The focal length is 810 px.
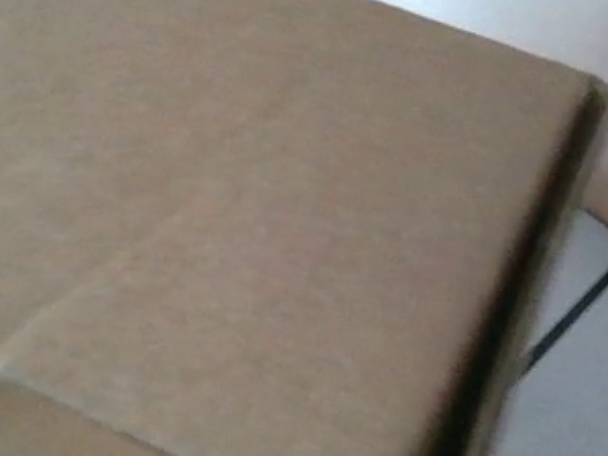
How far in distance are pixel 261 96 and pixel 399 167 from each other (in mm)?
13

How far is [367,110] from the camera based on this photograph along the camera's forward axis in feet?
0.219

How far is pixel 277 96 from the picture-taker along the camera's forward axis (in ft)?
0.223

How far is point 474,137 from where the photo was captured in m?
0.065

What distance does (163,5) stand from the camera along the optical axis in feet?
0.247

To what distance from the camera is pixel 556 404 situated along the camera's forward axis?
0.714 feet

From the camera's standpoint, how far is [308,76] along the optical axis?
6.9 centimetres

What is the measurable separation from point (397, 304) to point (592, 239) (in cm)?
21.6

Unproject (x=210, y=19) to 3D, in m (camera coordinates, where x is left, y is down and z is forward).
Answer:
(0.008, -0.019, 0.074)

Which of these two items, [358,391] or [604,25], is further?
[604,25]

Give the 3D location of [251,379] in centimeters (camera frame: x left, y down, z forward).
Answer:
(0.3, 1.0, 5.3)

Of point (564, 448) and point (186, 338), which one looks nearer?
point (186, 338)

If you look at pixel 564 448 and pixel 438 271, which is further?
pixel 564 448

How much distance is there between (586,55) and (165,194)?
0.198 metres

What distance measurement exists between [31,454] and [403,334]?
0.151m

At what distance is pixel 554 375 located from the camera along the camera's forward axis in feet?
0.732

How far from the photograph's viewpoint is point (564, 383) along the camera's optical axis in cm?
22.1

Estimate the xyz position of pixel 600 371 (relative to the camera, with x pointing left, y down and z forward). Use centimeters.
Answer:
(-8.6, 4.1, 22.4)

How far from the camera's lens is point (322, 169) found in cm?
6.3
